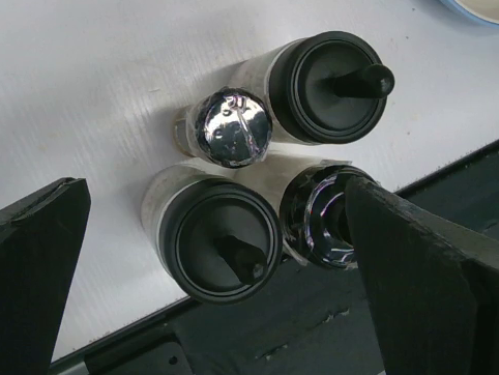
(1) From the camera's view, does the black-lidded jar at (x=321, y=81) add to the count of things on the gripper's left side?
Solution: no
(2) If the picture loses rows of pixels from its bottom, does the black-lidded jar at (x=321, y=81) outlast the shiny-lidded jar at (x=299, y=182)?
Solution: yes
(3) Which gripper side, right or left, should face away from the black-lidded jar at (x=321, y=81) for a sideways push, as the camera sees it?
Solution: left
